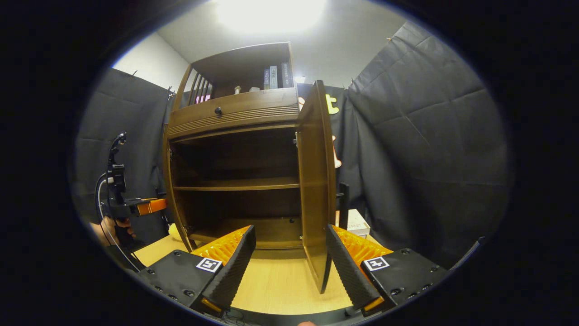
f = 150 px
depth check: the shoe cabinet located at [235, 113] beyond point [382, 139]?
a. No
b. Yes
a
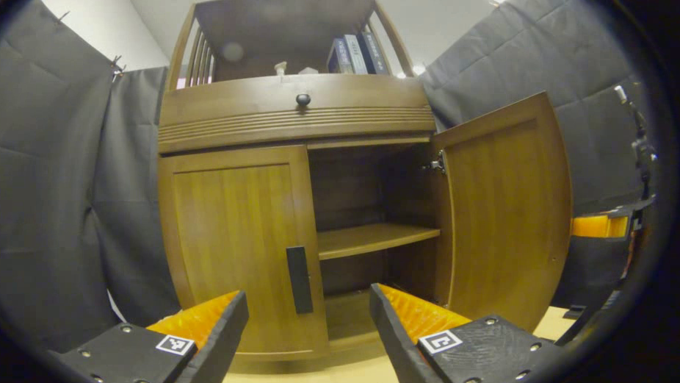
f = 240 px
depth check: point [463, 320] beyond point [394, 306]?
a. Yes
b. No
b
